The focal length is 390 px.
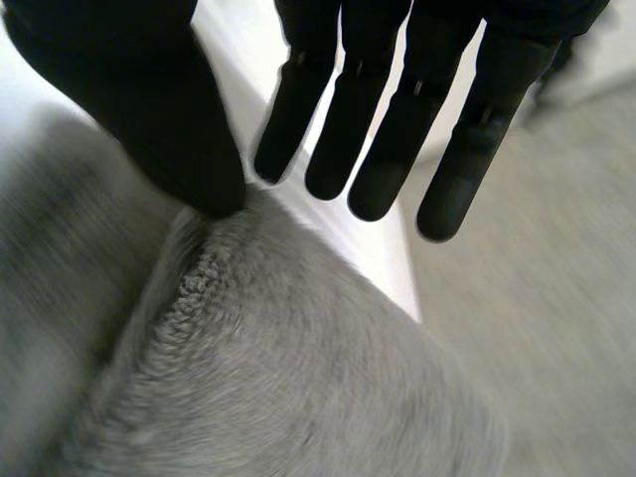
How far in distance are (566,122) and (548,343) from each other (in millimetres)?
443

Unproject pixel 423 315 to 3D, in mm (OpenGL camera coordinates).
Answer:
(199, -146, -713)

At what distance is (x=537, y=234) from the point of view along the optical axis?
0.683 meters

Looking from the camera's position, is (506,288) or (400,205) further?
(400,205)

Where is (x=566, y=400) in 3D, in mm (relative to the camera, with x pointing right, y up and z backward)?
(355, -234, -546)

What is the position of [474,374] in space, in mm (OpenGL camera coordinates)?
(256, -222, -623)

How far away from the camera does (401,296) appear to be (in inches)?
26.39

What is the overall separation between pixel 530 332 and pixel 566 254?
0.146 metres

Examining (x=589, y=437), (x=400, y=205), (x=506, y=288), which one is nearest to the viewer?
(x=589, y=437)

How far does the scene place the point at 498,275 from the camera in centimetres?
68.0

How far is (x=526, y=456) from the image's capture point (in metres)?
0.538

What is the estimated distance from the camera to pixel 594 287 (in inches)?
23.51

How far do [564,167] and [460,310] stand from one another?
0.331 meters

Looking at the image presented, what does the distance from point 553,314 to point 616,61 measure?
498 millimetres

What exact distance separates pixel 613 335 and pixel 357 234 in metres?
0.395

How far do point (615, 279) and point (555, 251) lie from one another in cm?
9.2

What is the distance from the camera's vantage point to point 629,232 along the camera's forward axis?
61.0cm

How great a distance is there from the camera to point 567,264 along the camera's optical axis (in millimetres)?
633

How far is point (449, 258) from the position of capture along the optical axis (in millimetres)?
743

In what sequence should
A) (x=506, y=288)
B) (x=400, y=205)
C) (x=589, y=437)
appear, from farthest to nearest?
(x=400, y=205), (x=506, y=288), (x=589, y=437)

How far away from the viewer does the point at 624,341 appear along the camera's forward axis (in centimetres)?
54.7

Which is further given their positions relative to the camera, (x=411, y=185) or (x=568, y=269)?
(x=411, y=185)

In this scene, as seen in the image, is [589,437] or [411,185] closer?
[589,437]
